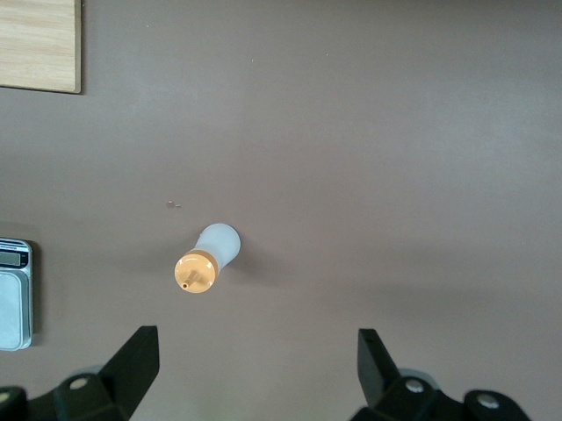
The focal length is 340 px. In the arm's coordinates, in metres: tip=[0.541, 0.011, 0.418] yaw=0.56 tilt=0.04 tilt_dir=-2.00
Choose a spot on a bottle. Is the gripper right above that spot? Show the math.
Bottle: pixel (199, 267)
Where the gripper would land: (282, 213)
Error right in the picture: about -0.102 m
Error up in the picture: about -0.046 m
Picture right, in the arm's axes = (cos(yaw), sin(yaw)) = (cos(0.56), sin(0.56)) = (0.847, 0.531)
Picture up, in the arm's axes = (-sin(yaw), cos(yaw)) = (-0.531, 0.847)
Move = error right * picture right + error up * picture up = -0.102 * (0.847, 0.531) + (-0.046) * (-0.531, 0.847) = (-0.062, -0.093) m
Goal = tip + move = (0.541, 0.011) + (-0.062, -0.093) = (0.479, -0.082) m
Length of the move = sqrt((-0.062)^2 + (-0.093)^2) = 0.112 m
Lined up (within 0.02 m)? 0.112 >= 0.02, so no
